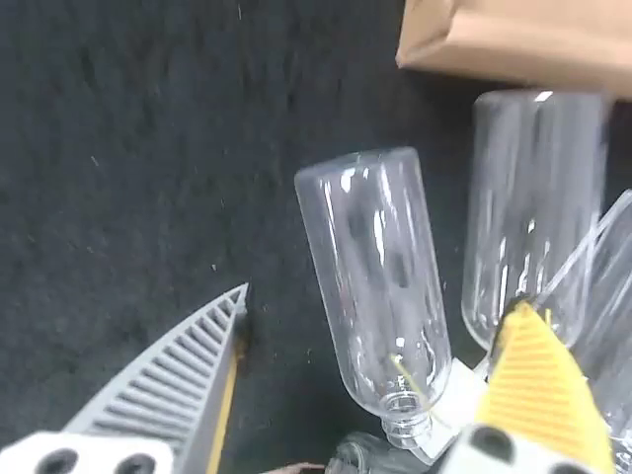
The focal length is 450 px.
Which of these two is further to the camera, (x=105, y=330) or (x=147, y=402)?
(x=105, y=330)

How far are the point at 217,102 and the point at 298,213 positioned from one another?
0.176 feet

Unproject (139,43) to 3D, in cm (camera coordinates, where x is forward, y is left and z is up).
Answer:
(16.9, 6.2, 7.1)

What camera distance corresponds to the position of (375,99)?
0.571 ft

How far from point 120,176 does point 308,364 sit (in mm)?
110

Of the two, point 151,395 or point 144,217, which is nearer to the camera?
point 151,395

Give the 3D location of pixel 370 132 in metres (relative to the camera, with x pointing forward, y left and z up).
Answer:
(0.176, -0.026, 0.039)

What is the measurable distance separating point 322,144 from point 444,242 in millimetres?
64

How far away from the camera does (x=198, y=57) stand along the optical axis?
0.170 m

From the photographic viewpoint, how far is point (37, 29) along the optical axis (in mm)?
167

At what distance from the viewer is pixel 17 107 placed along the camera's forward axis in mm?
172

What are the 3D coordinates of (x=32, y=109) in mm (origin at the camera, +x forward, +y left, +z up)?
(173, 105, 47)

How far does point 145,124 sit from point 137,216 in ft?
0.119

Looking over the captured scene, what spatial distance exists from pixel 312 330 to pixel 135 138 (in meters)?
0.105

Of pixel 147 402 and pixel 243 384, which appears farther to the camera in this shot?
pixel 243 384

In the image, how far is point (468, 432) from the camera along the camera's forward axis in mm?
78

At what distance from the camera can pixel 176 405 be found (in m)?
0.089

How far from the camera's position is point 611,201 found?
0.594 ft

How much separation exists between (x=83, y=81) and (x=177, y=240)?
0.228 feet

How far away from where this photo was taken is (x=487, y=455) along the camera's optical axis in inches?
2.89

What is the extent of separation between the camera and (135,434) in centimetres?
8.0
